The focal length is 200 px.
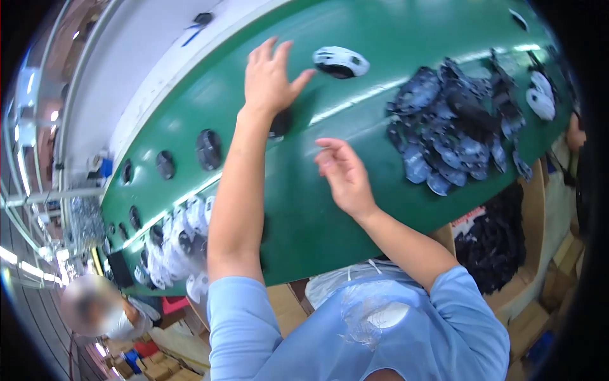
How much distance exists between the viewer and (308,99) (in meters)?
0.39

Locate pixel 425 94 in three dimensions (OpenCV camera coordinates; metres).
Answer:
(0.255, -0.185, 0.280)

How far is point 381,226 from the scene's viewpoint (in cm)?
30.8

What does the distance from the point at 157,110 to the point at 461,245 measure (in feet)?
3.91

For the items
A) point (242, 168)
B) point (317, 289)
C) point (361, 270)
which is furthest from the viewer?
point (317, 289)

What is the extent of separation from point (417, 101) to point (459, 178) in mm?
170

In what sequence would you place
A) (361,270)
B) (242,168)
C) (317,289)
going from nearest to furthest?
(242,168) → (361,270) → (317,289)

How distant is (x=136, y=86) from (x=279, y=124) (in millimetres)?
891

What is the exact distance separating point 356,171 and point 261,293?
0.739 ft

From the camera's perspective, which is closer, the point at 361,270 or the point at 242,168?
the point at 242,168

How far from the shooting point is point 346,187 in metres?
0.29

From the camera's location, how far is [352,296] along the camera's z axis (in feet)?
1.09

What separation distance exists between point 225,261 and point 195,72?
58.3 cm

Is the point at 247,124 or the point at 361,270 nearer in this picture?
the point at 247,124

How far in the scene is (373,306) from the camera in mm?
307

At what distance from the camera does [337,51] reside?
332 millimetres

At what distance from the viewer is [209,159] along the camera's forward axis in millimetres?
457

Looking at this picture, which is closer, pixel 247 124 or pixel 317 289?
pixel 247 124

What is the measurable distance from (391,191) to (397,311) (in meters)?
0.23

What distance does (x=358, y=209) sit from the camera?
0.982ft

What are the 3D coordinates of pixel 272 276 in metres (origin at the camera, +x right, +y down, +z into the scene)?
(-0.052, 0.210, 0.440)

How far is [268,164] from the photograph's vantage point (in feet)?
1.37

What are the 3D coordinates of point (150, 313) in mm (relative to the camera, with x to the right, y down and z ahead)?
(-1148, 994, 1007)
